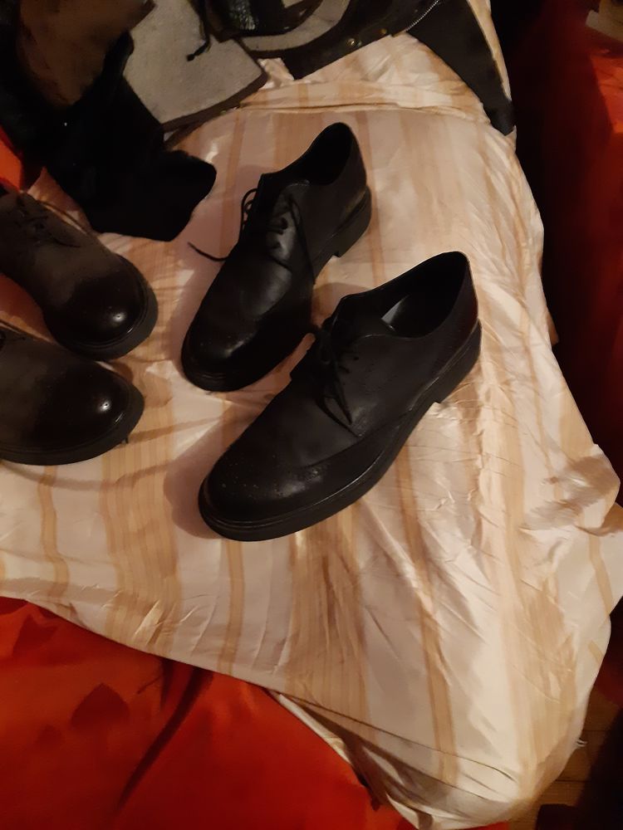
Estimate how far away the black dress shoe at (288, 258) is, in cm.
62.7
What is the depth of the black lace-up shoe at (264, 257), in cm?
62.7
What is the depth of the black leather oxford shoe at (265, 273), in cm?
62.7
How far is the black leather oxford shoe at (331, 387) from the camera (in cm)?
51.4
